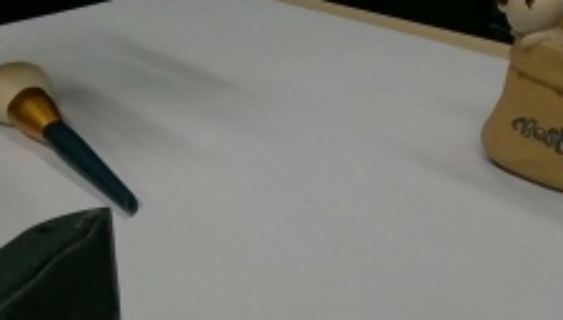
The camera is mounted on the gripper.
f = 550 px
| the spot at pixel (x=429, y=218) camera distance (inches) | 10.6 |
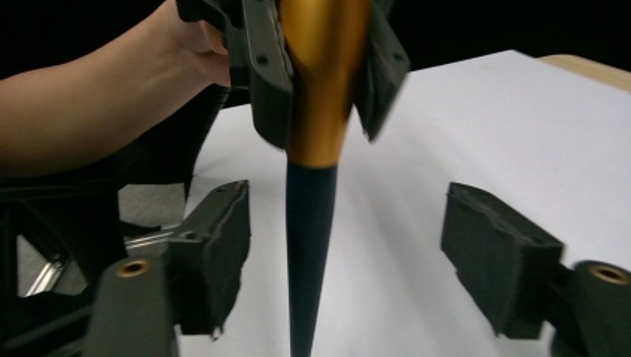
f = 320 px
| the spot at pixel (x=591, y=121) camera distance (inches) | 13.0 |
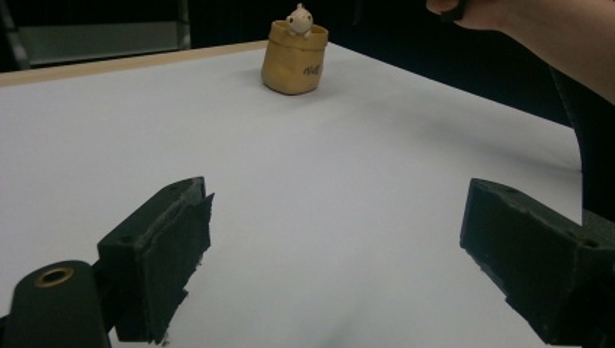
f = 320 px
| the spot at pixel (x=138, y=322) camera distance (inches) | 2.6 |
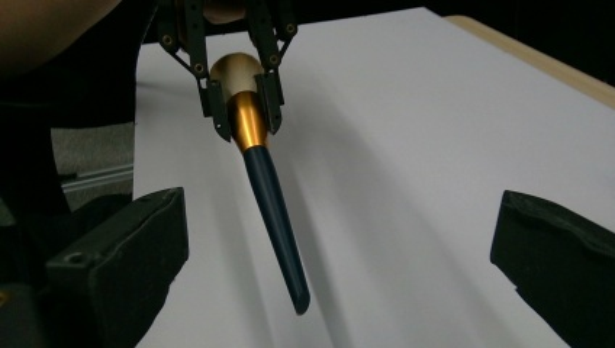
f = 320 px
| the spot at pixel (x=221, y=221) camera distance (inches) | 9.7 |
